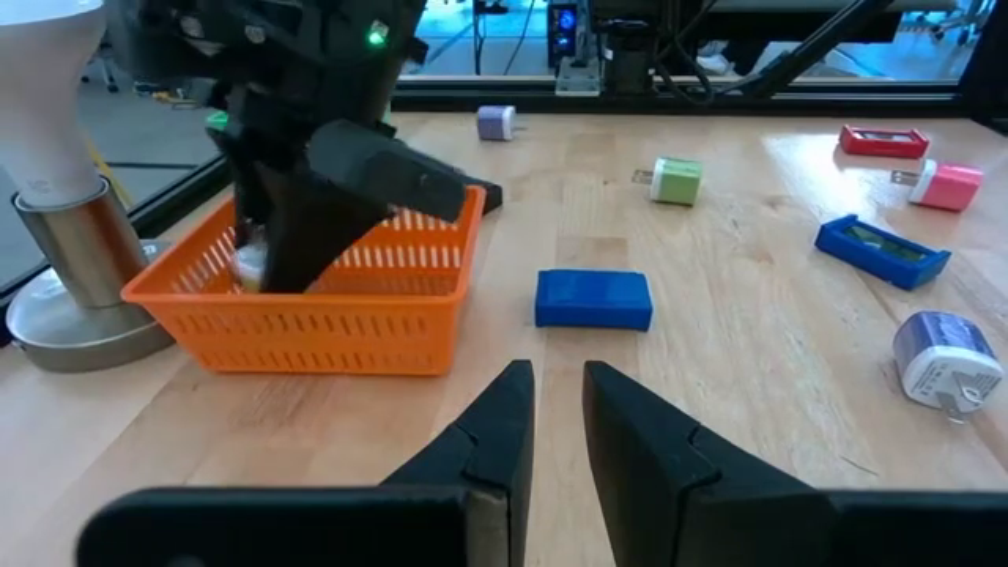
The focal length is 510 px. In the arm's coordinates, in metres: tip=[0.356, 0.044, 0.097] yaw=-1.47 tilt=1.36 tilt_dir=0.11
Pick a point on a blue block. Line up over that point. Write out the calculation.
Blue block: pixel (594, 300)
Spot straight below the gripper: below the image
Error right in the image ≈ 0.033 m
Error up in the image ≈ 0.146 m
Image right, in the arm's axes = (cos(yaw), sin(yaw)) = (cos(-1.47), sin(-1.47)) = (0.101, -0.995)
Image up, in the arm's axes = (-sin(yaw), cos(yaw)) = (0.995, 0.101)
Move = error right · image right + error up · image up = 0.033 · (0.101, -0.995) + 0.146 · (0.995, 0.101) = (0.149, -0.018) m
Target = tip + move = (0.356, 0.044) + (0.149, -0.018) = (0.505, 0.026) m
Length of the move = √(0.149² + (-0.018)²) = 0.150 m
Lined up before moving (within 0.02 m)? 0.150 ≥ 0.02, so no
